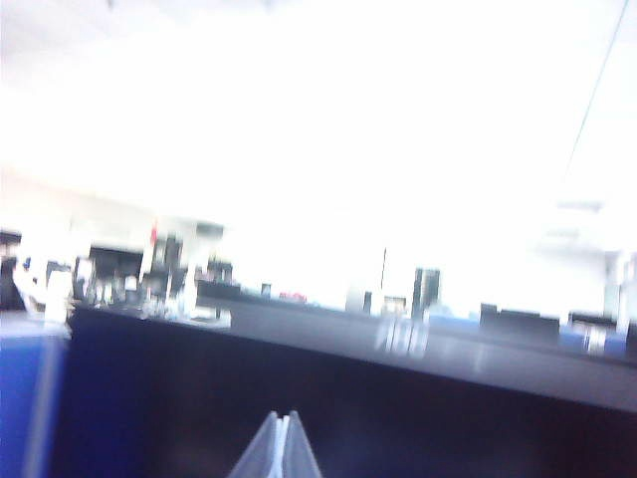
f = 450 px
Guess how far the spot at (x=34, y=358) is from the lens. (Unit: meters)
The depth is 0.680m.
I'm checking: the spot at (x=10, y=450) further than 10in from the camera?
yes
